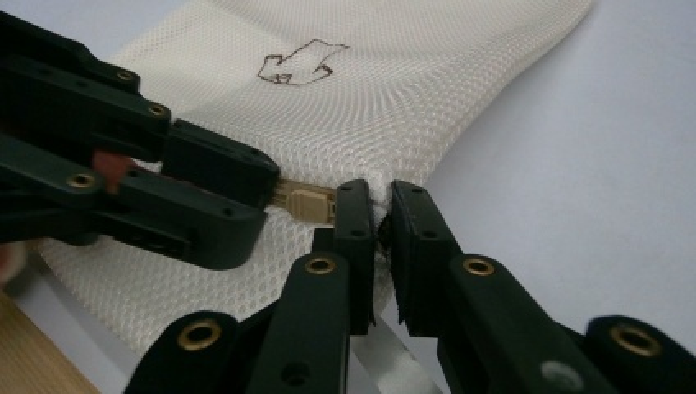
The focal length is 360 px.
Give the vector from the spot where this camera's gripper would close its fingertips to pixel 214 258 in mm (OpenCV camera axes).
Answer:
(-51, 13, 1)

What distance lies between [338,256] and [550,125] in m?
0.176

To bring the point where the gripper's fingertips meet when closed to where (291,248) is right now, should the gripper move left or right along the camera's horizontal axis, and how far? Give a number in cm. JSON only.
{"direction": "left", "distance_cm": 2.7}

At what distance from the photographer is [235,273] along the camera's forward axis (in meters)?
0.121

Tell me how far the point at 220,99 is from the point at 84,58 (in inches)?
3.75

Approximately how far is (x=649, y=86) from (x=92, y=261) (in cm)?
30.7

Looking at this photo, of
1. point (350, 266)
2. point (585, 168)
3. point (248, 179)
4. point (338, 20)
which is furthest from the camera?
point (338, 20)

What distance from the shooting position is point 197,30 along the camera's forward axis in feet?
0.933

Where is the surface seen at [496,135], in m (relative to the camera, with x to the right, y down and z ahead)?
(0.082, -0.034, 0.195)

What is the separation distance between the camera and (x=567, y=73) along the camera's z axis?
221 mm

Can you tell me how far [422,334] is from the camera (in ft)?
0.259

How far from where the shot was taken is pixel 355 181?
0.107 m

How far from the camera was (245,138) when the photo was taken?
0.148m

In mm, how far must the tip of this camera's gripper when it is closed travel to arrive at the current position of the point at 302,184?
27

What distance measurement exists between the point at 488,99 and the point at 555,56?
0.330 ft

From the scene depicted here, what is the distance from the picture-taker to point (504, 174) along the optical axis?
0.179 meters

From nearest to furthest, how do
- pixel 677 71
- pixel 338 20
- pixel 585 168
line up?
1. pixel 585 168
2. pixel 677 71
3. pixel 338 20

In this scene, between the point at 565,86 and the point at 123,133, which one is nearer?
the point at 123,133

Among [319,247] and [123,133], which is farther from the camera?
[123,133]

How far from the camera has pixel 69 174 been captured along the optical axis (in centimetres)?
9.9

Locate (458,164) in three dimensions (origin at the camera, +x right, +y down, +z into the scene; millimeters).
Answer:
(58, -16, 185)

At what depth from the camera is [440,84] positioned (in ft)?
0.543

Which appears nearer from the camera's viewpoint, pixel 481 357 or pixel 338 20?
pixel 481 357

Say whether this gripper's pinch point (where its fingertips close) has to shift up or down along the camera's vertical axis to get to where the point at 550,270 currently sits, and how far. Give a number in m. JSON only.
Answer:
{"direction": "down", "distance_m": 0.024}

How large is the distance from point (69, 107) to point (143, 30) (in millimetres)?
229

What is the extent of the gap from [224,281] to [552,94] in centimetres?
20.7

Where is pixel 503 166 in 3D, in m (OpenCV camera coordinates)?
(0.080, -0.015, 0.182)
